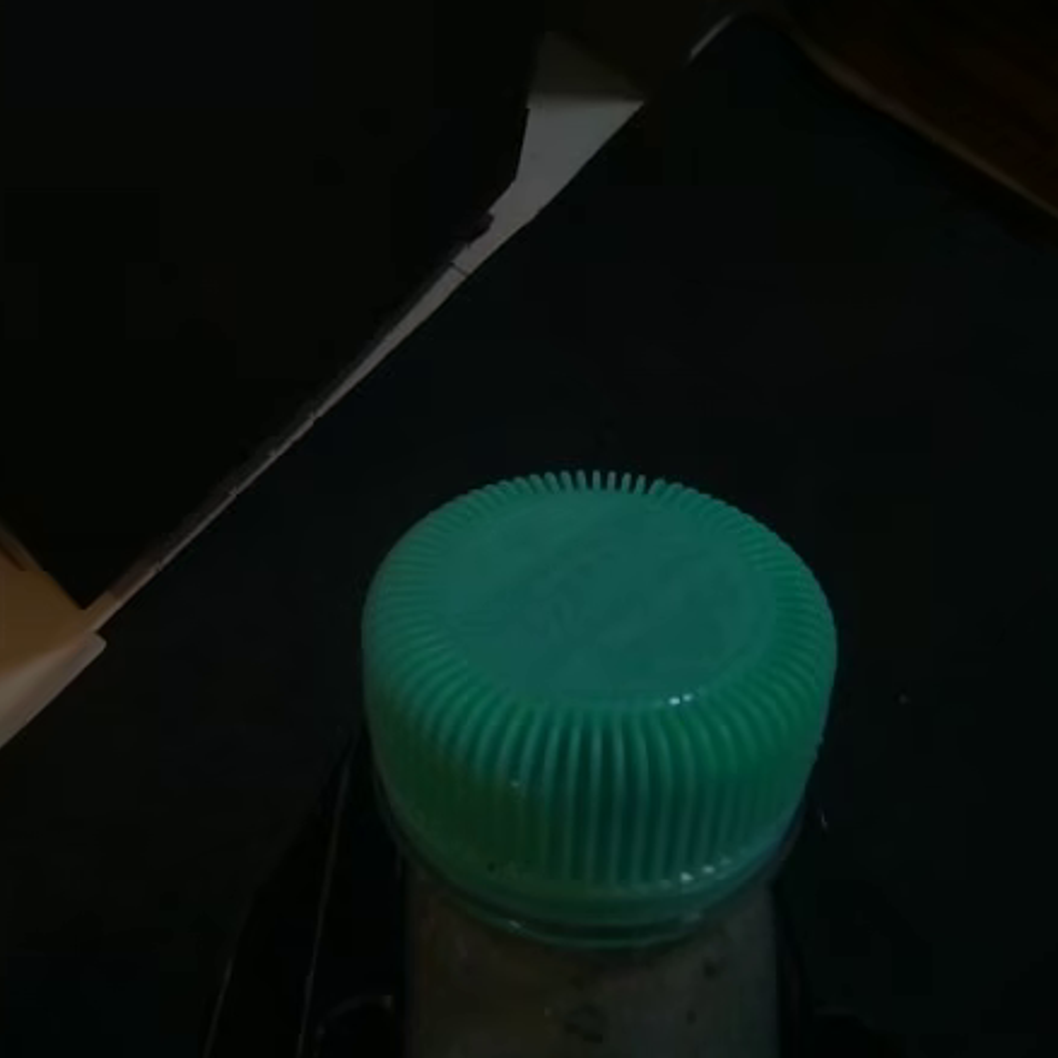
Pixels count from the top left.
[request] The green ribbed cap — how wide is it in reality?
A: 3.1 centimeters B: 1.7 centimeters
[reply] A
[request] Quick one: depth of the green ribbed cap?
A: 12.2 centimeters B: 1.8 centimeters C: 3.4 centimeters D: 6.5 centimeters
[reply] D
